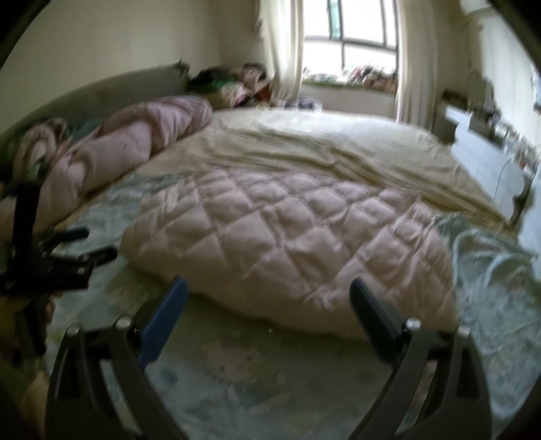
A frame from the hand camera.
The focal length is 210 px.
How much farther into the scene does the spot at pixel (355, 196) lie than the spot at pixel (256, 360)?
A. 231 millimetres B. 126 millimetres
B
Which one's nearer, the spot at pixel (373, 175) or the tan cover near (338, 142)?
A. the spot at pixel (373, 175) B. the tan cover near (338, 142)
A
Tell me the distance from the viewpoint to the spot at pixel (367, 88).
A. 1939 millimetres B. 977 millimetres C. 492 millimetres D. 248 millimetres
A
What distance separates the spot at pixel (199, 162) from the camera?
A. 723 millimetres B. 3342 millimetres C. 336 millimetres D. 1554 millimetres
A
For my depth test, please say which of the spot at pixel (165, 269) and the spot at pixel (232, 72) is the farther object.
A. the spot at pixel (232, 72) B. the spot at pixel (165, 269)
A
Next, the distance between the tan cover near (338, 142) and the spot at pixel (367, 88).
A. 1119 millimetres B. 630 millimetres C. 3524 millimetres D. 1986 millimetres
D
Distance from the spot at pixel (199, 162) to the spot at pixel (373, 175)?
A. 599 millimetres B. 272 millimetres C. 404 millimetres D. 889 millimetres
A
